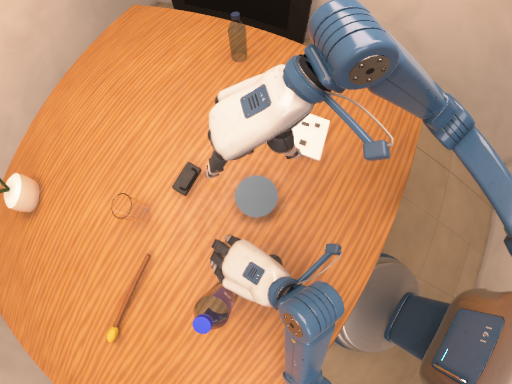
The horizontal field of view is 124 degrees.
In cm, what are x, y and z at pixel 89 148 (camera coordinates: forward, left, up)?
(76.5, 65.7, 17.2)

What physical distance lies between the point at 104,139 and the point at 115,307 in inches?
24.32

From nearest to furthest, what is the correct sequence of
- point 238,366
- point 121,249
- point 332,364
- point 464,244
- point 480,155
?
point 480,155 < point 238,366 < point 121,249 < point 332,364 < point 464,244

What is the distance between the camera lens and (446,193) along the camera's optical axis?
1436 mm

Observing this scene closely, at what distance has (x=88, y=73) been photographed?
86.0 cm

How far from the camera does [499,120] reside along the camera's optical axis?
1137 mm

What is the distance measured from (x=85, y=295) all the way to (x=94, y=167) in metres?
0.477

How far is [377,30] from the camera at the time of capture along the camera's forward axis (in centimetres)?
16.3

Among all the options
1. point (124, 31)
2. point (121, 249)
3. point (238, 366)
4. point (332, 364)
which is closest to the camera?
point (238, 366)

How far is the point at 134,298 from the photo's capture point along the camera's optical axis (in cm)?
64.5

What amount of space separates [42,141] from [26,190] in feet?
0.942

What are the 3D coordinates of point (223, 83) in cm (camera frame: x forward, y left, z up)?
(81.0, 12.0, 40.2)

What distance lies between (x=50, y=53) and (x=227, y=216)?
7.227ft

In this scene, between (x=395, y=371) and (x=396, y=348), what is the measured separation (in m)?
0.209

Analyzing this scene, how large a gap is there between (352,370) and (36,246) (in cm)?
191.5

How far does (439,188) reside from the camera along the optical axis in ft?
4.743

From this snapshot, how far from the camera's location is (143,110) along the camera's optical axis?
79.3 centimetres

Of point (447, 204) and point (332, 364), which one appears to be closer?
point (332, 364)

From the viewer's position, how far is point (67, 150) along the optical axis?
76.7 centimetres

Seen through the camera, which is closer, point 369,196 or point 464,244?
point 369,196

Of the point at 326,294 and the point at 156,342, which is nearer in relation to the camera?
the point at 326,294

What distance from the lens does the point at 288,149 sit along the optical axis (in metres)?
0.330

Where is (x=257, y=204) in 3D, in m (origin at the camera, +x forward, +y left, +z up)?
(0.676, -0.004, -0.036)
